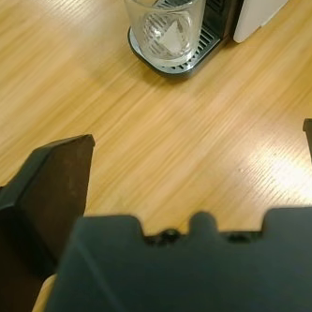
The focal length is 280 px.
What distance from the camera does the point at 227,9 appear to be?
0.829ft

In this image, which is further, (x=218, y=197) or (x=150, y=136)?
(x=150, y=136)

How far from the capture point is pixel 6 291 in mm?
81

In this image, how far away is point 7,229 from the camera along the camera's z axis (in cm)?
8.2

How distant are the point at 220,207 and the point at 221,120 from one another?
9.4cm

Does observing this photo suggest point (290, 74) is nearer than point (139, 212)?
No

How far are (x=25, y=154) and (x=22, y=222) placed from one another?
0.238 meters

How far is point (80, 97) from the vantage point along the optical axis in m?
0.313

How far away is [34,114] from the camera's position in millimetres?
311

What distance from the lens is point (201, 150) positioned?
0.950ft

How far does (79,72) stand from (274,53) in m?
0.222

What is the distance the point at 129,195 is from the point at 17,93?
6.43 inches

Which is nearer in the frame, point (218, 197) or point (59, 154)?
point (59, 154)

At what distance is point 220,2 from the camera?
0.252 m

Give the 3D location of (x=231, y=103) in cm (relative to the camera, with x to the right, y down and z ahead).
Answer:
(8.3, -5.8, 30.0)

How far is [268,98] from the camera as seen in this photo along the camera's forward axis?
0.298m

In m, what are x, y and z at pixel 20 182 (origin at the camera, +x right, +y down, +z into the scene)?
(-0.039, 0.008, 0.088)
